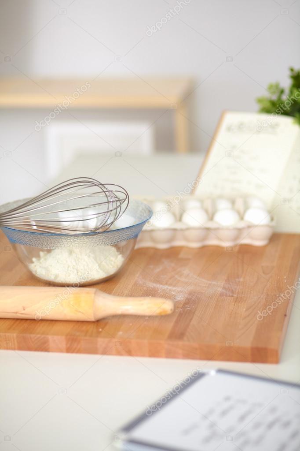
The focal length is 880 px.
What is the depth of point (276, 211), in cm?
159.2
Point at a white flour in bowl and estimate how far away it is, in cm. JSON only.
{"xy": [76, 263], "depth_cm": 131.2}
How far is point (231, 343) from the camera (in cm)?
118.0
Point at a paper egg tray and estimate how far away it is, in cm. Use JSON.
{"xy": [204, 230], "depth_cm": 148.6}
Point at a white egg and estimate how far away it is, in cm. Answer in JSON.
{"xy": [226, 217], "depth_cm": 148.9}
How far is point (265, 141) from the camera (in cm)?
164.3
